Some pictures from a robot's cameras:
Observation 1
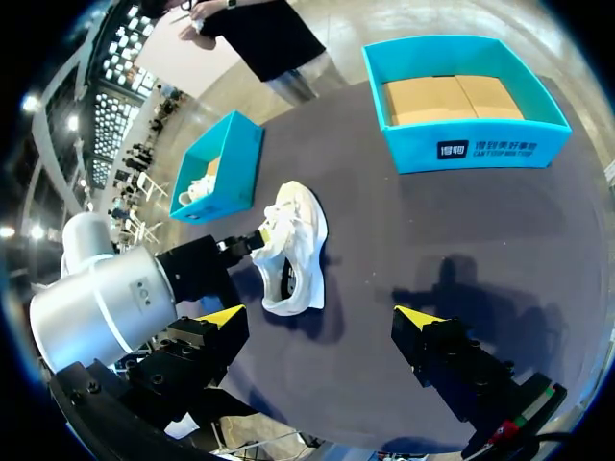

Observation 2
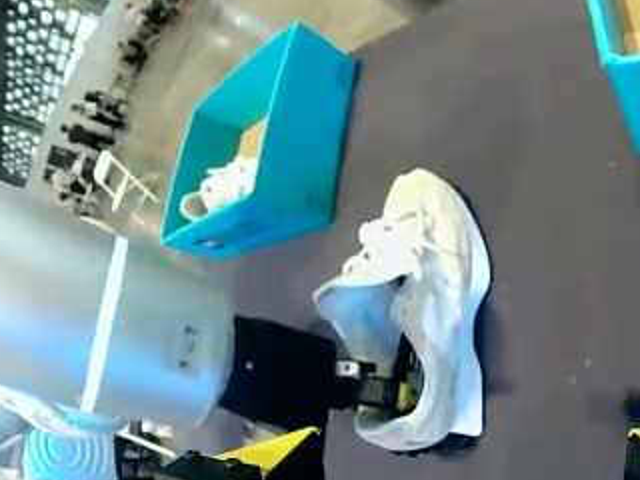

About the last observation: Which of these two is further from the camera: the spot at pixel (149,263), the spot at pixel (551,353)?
spot at pixel (551,353)

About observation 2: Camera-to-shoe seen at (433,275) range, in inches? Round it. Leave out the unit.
14

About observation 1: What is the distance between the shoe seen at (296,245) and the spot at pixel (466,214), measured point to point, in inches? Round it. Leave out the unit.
12

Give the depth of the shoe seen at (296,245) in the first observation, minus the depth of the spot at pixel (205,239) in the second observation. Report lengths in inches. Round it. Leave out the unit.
-14

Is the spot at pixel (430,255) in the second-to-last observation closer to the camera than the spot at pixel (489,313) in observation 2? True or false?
true

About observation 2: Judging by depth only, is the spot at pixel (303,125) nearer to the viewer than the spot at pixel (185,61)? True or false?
true

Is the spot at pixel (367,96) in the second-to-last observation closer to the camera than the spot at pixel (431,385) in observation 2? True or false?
false

